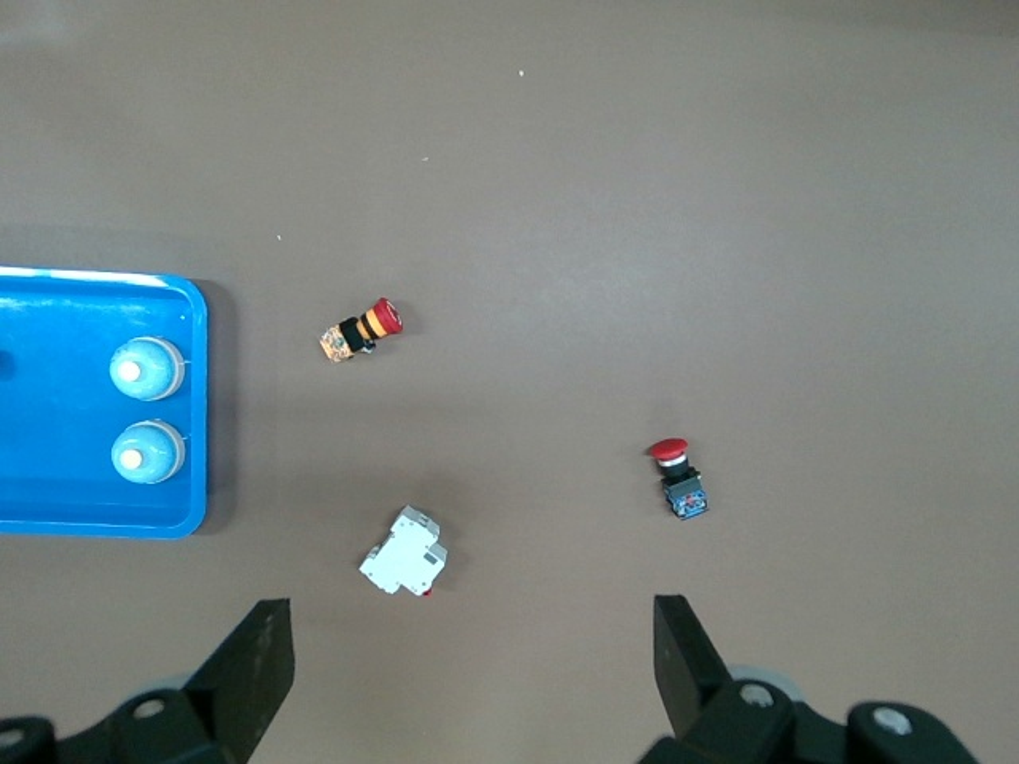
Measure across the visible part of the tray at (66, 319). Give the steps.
True size ≈ 26.0 cm
Edges: (103, 272), (103, 535)
Size in pixels = 535 - 272 = 263 px
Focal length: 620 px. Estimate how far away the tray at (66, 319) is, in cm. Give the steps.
Distance = focal length * true size / size in pixels = 620 * 26.0 / 263 = 61.3 cm
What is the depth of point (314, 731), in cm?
66.9
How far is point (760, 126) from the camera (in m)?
0.621
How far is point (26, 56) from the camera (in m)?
0.597
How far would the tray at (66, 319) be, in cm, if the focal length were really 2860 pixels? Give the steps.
Distance = focal length * true size / size in pixels = 2860 * 26.0 / 263 = 282.7 cm
